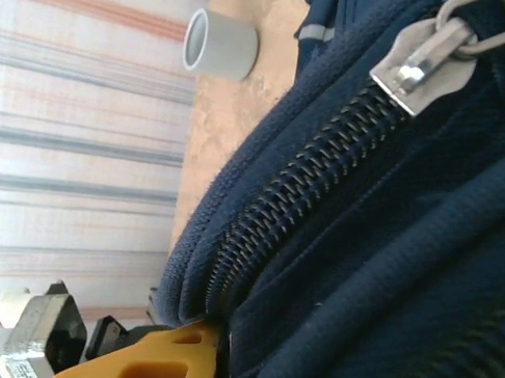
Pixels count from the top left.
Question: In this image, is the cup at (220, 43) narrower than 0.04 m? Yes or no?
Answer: No.

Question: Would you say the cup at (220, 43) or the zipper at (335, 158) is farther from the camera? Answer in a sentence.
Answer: The cup, it's more distant.

